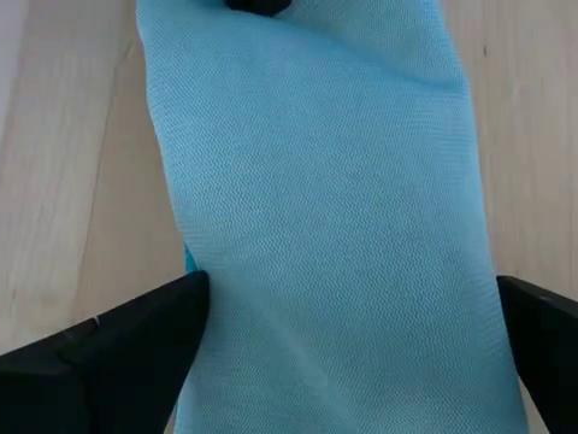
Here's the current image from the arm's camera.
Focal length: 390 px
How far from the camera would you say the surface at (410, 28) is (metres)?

Its depth is about 0.107 metres.

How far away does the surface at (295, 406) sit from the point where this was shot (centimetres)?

I'd say 9.6 centimetres.

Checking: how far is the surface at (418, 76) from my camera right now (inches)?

The surface at (418, 76) sits about 4.1 inches away.

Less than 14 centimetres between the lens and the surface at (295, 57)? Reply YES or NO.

YES

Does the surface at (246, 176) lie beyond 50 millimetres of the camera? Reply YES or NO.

YES

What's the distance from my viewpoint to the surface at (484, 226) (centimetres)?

9.8 centimetres.

